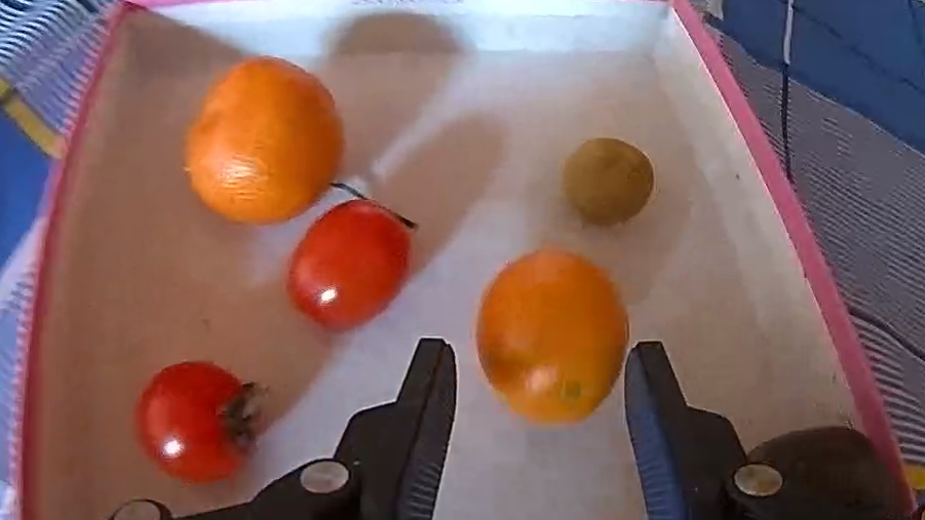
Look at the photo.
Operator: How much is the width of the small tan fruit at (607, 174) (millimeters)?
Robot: ~25 mm
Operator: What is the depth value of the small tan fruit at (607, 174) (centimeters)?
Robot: ~16.8 cm
